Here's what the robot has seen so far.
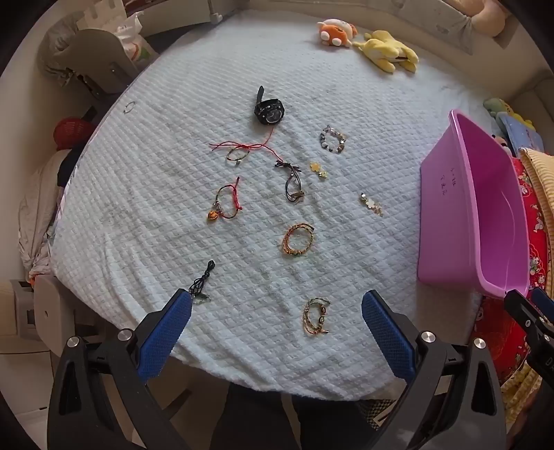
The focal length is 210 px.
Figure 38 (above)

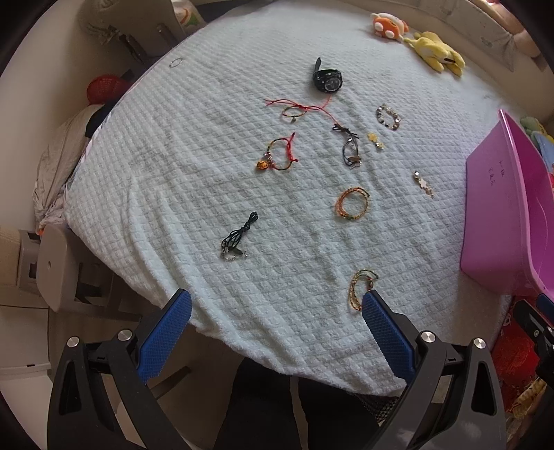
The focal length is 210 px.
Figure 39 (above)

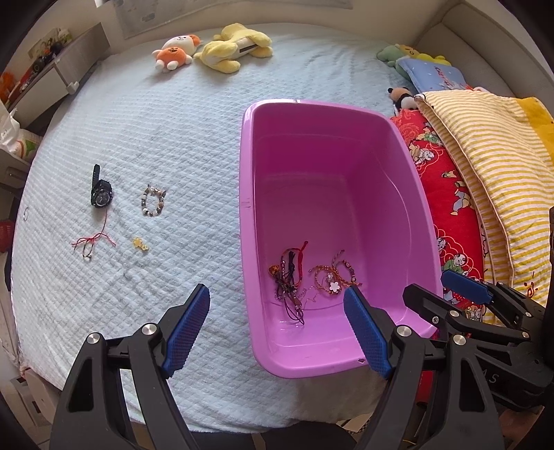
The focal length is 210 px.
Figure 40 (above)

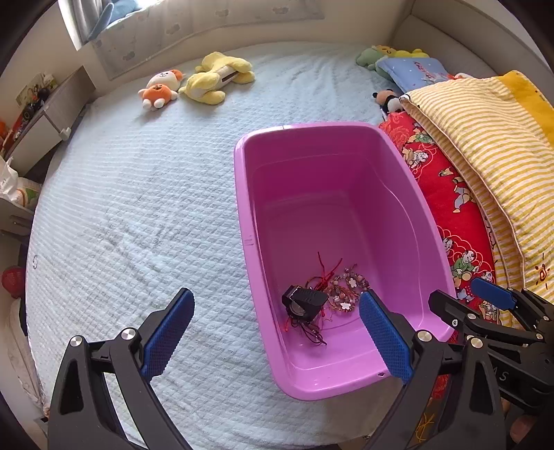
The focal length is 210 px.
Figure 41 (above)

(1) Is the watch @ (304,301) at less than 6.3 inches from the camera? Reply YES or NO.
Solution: NO
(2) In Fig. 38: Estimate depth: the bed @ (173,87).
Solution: 19.4 inches
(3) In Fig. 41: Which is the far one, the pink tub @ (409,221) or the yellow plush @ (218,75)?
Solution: the yellow plush
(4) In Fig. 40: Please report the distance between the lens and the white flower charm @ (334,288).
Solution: 15.0 inches
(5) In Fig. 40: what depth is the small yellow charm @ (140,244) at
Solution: 14.6 inches
